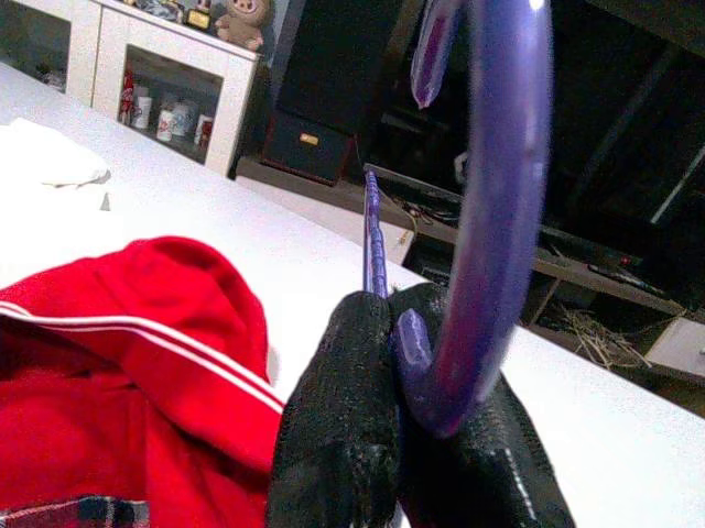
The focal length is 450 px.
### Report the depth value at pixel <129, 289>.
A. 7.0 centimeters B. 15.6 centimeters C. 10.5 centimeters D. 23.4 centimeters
D

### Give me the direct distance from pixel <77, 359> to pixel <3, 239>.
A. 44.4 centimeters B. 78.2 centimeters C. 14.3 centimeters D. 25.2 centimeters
C

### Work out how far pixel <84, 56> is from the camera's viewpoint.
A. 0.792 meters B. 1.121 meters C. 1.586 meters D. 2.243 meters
B

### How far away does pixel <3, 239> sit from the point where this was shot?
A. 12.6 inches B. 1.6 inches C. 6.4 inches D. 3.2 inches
A

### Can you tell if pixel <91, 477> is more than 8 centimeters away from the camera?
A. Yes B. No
A

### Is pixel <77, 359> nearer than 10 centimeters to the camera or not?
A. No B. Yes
A

